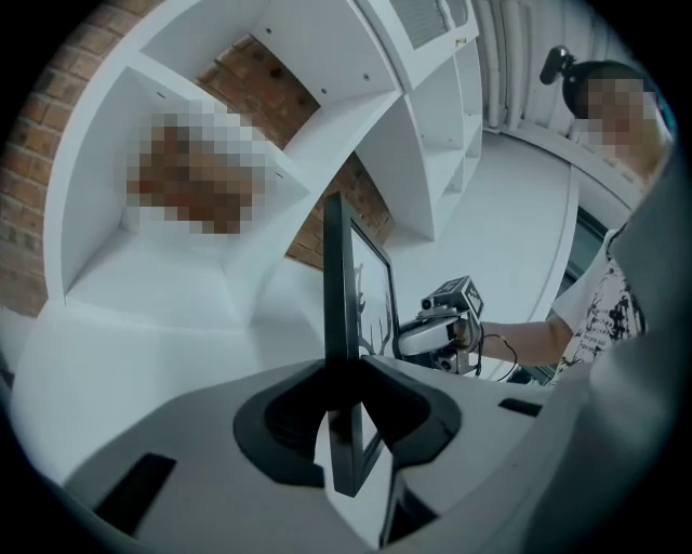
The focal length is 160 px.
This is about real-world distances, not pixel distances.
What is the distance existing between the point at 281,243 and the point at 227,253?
21.3 centimetres

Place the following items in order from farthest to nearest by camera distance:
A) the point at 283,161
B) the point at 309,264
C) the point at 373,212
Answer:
the point at 373,212 > the point at 309,264 > the point at 283,161

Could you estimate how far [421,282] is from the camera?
2.539ft

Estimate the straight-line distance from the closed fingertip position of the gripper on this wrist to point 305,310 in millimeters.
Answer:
374

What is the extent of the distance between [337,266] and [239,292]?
23.4 centimetres

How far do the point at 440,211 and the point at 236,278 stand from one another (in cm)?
92.2

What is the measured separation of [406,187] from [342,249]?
524mm

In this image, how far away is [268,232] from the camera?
0.794ft

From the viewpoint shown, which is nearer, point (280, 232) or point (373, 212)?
point (280, 232)

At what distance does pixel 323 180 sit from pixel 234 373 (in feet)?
0.932

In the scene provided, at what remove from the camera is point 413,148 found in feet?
1.042

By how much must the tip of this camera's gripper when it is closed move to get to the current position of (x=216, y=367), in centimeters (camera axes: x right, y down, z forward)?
(-17.0, 6.3, 4.8)

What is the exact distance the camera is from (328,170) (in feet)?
0.670

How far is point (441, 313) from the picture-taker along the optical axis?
0.235 meters

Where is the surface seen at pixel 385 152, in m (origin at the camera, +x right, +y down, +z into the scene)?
(0.112, -0.344, 0.389)

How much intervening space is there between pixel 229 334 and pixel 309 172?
0.279 m

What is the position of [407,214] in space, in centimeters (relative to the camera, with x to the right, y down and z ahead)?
(28.2, -27.5, 70.0)

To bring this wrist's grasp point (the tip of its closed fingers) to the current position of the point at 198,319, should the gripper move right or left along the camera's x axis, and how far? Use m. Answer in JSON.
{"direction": "left", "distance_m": 0.220}

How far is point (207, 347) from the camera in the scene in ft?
0.557

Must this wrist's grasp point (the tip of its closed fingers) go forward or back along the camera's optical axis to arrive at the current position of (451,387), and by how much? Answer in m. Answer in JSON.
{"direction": "back", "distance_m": 0.055}

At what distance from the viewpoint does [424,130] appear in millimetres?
512

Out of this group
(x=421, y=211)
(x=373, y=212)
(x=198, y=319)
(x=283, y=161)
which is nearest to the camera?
(x=283, y=161)

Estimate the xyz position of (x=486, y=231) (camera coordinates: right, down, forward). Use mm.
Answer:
(802, -249, 751)

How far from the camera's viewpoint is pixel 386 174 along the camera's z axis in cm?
49.9

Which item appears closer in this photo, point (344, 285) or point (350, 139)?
point (344, 285)

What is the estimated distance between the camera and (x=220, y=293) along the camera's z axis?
26.5 centimetres

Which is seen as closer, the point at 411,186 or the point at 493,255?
the point at 411,186
